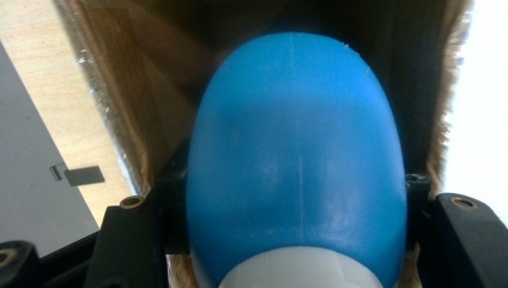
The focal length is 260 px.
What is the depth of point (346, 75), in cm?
7.2
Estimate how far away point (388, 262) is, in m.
0.066
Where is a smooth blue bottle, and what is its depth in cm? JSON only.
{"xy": [296, 156], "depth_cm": 6.5}
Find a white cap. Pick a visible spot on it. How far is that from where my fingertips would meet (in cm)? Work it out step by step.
Where the fingertips would meet: at (276, 161), depth ≈ 11.4 cm
White cap: at (300, 271), depth ≈ 5.4 cm
Ahead = object depth − fingertip depth = 5.4 − 11.4 = -6.0 cm
Right of the fingertips ≈ 0.0 cm
Down from the fingertips ≈ 1.9 cm
Total distance = √(ahead² + right² + down²) = √((-6.0)² + 0.0² + 1.9²) = 6.3 cm
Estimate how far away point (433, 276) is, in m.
0.070
